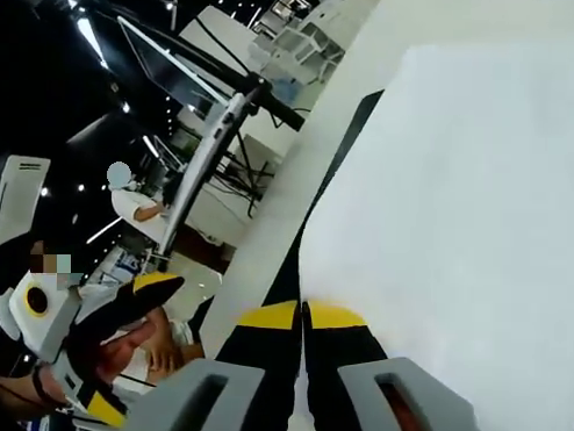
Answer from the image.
<question>From where this photo was taken, how far away is the sheet at pixel (474, 215), in mm? Digits only.</question>
<answer>113</answer>
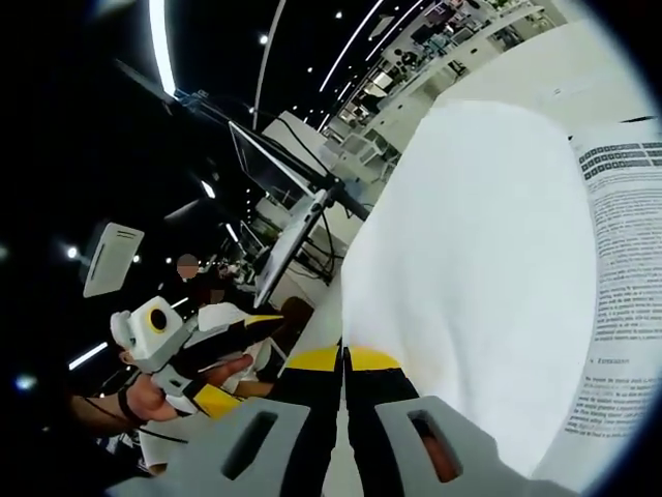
<question>From where this photo was taken, how far away is the sheet at pixel (475, 259), in mm? Digits only.</question>
<answer>178</answer>
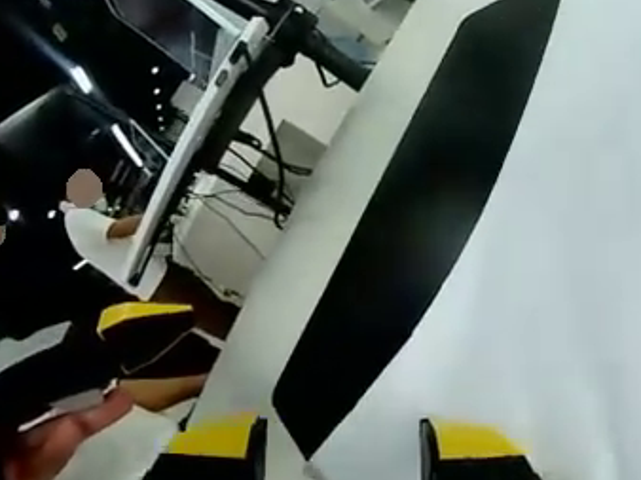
<question>From where this photo was taken, how far away is the point at (514, 110), in mm? Digits only.</question>
<answer>164</answer>
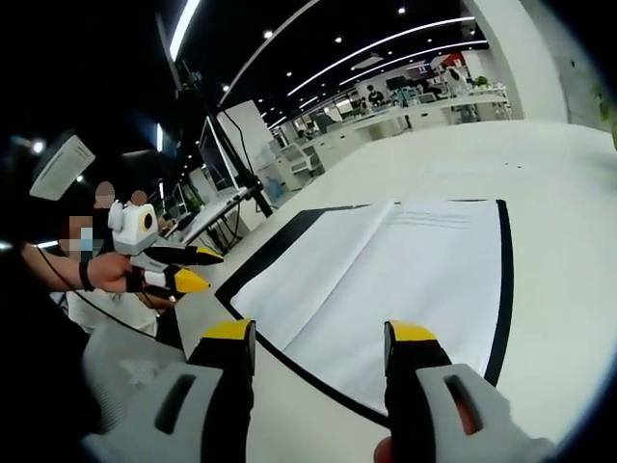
<question>From where this photo was taken, how far away is the point at (296, 164), in mm? Digits only.</question>
<answer>3331</answer>
